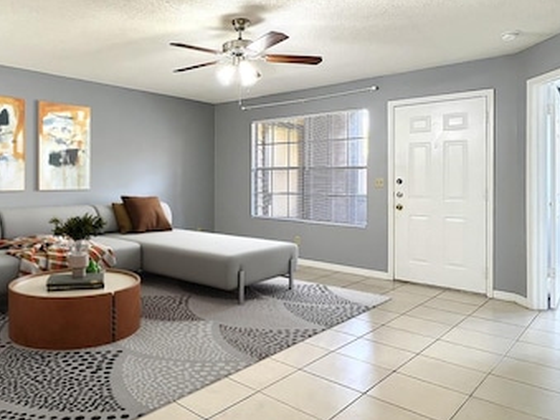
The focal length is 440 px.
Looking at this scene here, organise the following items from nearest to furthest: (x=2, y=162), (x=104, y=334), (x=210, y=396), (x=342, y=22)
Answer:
(x=210, y=396) < (x=104, y=334) < (x=342, y=22) < (x=2, y=162)

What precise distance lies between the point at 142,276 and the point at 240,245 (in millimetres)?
1300

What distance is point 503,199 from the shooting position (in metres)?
4.72

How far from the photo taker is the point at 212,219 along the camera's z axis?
22.8 feet

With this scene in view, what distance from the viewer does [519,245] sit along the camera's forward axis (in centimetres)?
463

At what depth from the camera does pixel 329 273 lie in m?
5.61

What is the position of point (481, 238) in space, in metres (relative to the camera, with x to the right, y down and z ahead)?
(1.91, 0.26, 4.87)

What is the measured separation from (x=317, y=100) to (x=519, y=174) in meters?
2.34

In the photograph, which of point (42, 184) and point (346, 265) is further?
point (346, 265)

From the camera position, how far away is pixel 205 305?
3971mm

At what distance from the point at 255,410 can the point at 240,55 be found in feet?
7.84

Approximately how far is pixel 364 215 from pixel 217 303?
235 centimetres

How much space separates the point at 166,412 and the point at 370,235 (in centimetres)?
378

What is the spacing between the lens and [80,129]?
491cm

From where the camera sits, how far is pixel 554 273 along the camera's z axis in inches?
184

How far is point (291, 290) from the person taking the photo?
461cm

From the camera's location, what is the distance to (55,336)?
2705 millimetres

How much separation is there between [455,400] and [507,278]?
2.50 metres

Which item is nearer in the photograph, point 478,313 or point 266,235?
point 478,313

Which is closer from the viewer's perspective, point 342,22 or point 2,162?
point 342,22

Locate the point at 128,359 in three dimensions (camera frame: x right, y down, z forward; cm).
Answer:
(-97, 93, 269)

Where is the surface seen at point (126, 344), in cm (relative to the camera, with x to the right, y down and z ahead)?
(-106, 91, 291)

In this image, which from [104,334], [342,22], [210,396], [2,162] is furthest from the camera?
[2,162]
